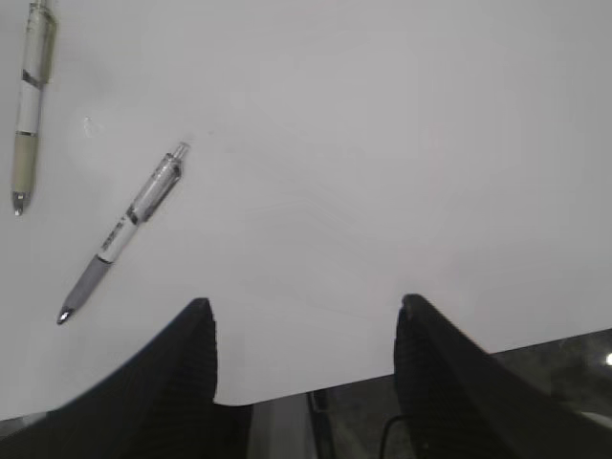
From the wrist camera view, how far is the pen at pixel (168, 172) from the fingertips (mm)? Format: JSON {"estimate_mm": 220}
